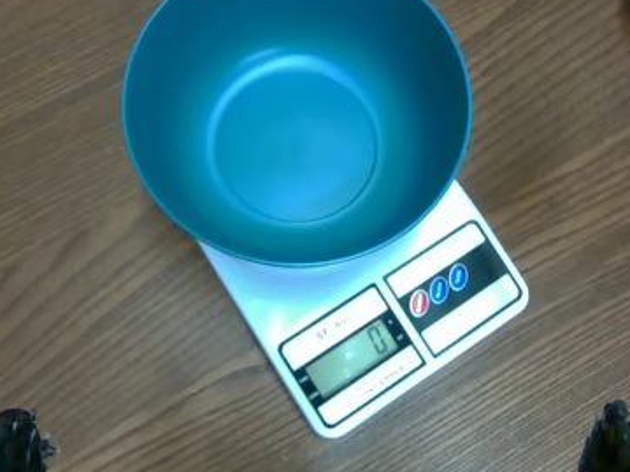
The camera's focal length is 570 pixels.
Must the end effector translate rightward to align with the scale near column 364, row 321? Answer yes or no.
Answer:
yes
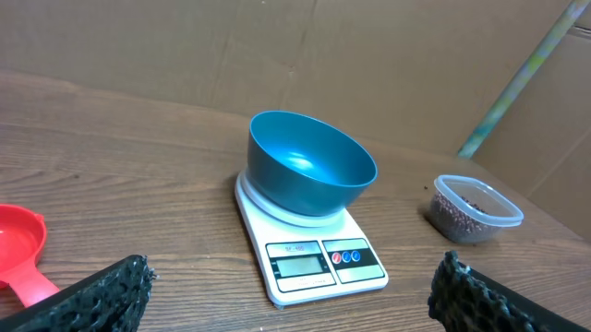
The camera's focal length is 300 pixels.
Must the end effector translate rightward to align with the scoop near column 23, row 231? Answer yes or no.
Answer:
no
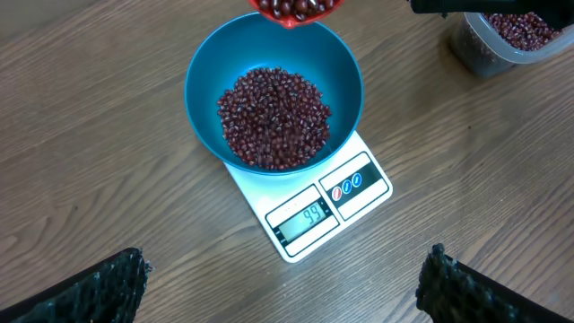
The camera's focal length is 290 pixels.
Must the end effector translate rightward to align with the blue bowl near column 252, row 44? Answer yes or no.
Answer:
no
